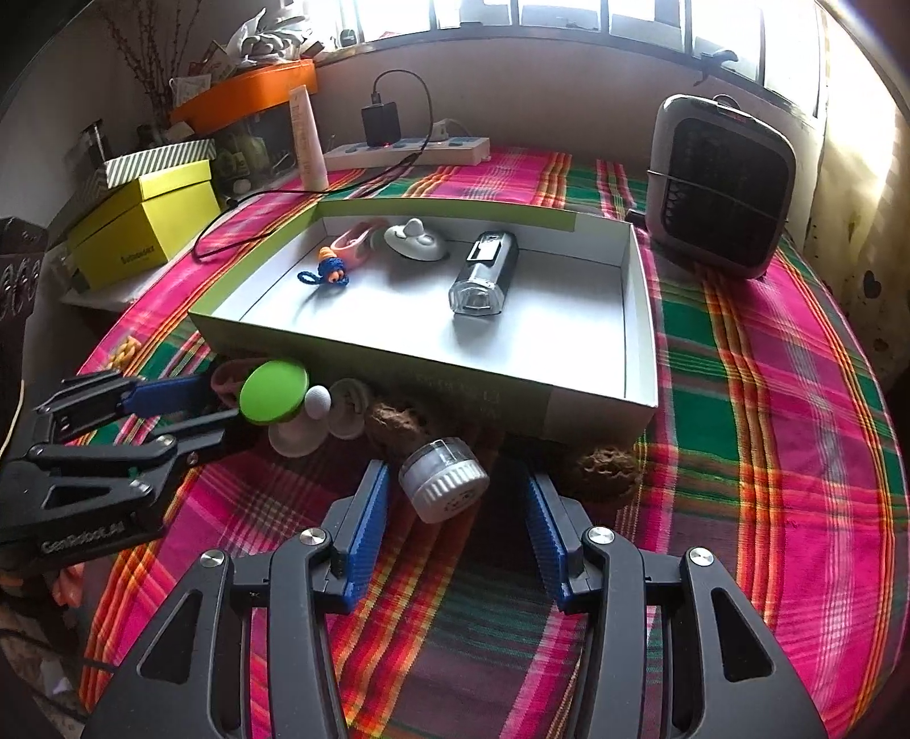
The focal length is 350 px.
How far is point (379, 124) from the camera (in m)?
0.39
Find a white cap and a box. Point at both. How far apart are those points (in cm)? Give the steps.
White cap: pixel (443, 482), depth ~ 10.3 cm
Box: pixel (636, 317), depth ~ 14.7 cm
Difference in the image plane ~ 10.8 cm
Depth difference = 14.7 - 10.3 = 4.4 cm
Distance = sqrt(difference in the image plane**2 + depth difference**2) = sqrt(10.8**2 + 4.4**2) = 11.7 cm
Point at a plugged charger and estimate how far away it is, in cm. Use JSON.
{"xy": [380, 122], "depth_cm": 38.6}
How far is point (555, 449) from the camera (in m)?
0.13
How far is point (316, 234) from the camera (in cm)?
25.5
